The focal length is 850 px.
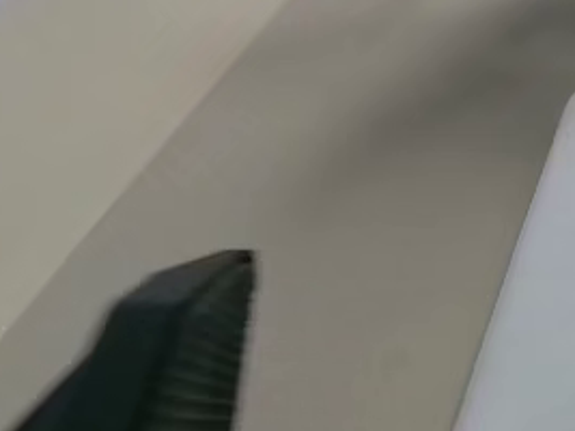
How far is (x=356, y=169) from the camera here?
32.1cm

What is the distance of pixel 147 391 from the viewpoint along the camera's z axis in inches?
2.76

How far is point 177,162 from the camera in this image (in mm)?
399

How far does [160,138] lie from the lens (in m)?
0.432

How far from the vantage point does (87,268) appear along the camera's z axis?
345mm

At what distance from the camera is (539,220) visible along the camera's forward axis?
206 millimetres

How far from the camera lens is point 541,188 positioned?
0.219m

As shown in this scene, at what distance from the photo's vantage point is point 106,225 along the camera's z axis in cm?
37.2

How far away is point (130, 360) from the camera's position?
0.241 feet
